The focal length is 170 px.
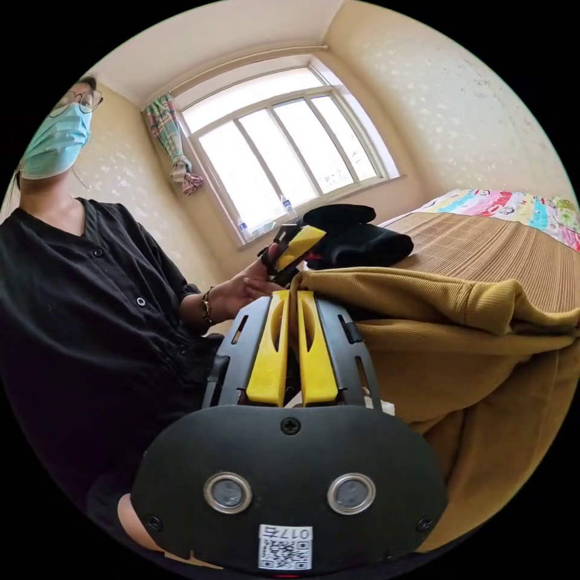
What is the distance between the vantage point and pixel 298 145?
4.606 ft

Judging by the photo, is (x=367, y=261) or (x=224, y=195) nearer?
(x=367, y=261)

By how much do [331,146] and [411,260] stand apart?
1.723m

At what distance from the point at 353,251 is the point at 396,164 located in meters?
1.636

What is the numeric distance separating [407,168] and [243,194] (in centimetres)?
181.8

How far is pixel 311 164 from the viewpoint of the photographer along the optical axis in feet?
4.897

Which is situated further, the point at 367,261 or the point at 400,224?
the point at 400,224

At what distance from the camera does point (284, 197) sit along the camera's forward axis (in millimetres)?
1606

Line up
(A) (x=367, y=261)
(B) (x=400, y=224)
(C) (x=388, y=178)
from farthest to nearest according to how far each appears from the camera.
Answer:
1. (C) (x=388, y=178)
2. (B) (x=400, y=224)
3. (A) (x=367, y=261)

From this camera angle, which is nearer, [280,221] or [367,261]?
[367,261]

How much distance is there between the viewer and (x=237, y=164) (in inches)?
57.52

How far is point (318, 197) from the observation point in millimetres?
1596

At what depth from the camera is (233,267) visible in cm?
172.1

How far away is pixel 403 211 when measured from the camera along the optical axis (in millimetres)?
1477

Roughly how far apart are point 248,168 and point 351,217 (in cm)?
142.3

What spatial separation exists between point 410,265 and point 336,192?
145.1cm

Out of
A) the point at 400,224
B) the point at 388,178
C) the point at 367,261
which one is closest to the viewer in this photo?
the point at 367,261

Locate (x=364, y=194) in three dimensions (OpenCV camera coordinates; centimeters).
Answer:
(78.7, -103.4, 146.7)

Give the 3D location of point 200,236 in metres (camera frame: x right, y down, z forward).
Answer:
(-0.892, -0.605, 1.548)

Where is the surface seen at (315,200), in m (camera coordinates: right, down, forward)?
(0.287, -0.981, 1.593)

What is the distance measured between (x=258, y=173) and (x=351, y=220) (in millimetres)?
1351

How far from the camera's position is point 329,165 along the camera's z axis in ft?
4.913

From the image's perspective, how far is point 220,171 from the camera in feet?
4.844
